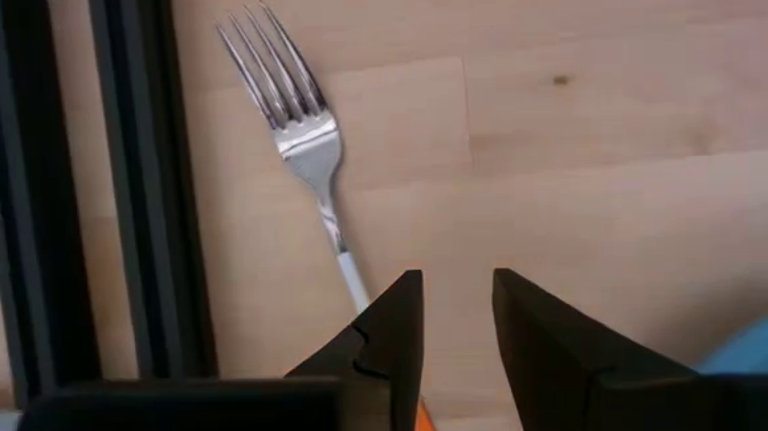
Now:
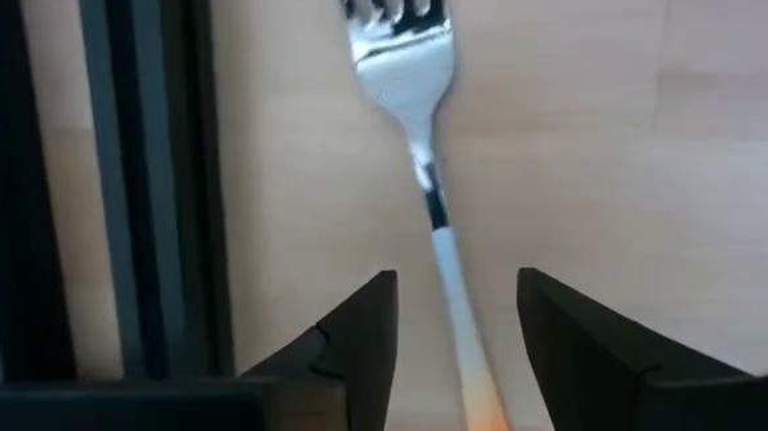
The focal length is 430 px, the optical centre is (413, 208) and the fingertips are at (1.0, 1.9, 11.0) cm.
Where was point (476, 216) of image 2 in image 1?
[367, 244]
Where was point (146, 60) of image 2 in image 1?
[147, 165]
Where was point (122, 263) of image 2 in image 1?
[137, 300]
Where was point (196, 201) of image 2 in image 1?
[183, 255]
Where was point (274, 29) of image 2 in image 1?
[228, 140]
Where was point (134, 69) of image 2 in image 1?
[140, 172]
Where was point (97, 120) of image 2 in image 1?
[118, 208]
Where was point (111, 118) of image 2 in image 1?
[127, 204]
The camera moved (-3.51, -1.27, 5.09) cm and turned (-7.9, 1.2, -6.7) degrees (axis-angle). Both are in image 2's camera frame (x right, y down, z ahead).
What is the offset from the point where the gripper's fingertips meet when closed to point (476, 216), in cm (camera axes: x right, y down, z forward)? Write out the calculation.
Match in image 1: (367, 244)
Lens distortion: small
With the camera's turn undone = (367, 244) rotated by (7.9, -1.2, 6.7) degrees = (358, 179)
Parallax in x = 358 − 476 = -118 px
Pixels from centre = 358 − 413 = -55 px
Depth = (focal length × move right − pixels from centre × move ahead) / parallax = (430 × (-3.51) − (-55) × 5.09) / (-118) = (-1509.3 − (-279.95)) / (-118) = -1229.35 / (-118) = 10.4 cm
Right of the camera = (x − centre x) × depth / focal length = (476 − 413) × 10.4 / 430 = 1.5 cm
Down from the camera = (y − centre y) × depth / focal length = (216 − 208) × 10.4 / 430 = 0.2 cm
From the fingertips = (right, down, depth) − fingertips = (1.5, 0.2, 10.4) − (1.0, 1.9, 11.0) = (0.5, -1.7, -0.6) cm
Would the fingertips close on that exact spot? maybe
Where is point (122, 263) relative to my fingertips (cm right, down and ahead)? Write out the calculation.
Match in image 1: (137, 300)
Lens distortion: small
With the camera's turn undone = (137, 300) rotated by (7.9, -1.2, 6.7) degrees = (123, 207)
Parallax in y = 207 − 263 = -56 px
Pixels from centre = 207 − 208 = -1 px
Depth = (focal length × move down − pixels from centre × move ahead) / parallax = (430 × (-1.27) − (-1) × 5.09) / (-56) = (-546.1 − (-5.09)) / (-56) = -541.01 / (-56) = 9.7 cm
Right of the camera = (x − centre x) × depth / focal length = (122 − 413) × 9.7 / 430 = -6.6 cm
Down from the camera = (y − centre y) × depth / focal length = (263 − 208) × 9.7 / 430 = 1.2 cm
From the fingertips = (right, down, depth) − fingertips = (-6.6, 1.2, 9.7) − (1.0, 1.9, 11.0) = (-7.6, -0.7, -1.3) cm
Would the fingertips close on that exact spot? no
